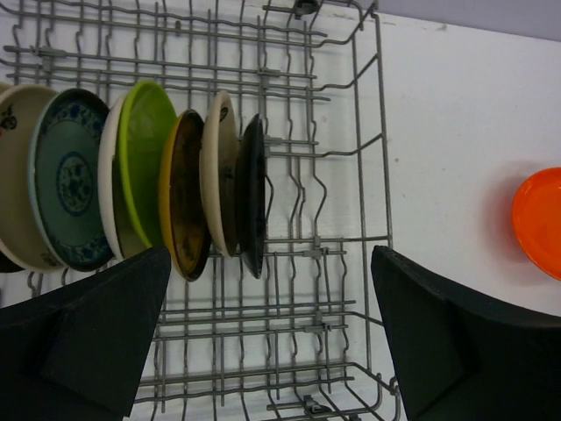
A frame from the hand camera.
The lime green plate at <149, 116>, as compared with the dark plate at <250, 167>, is found further to the left in the image.
The sideways direction that takes the gripper away from the teal-patterned plate at <67, 135> is right.
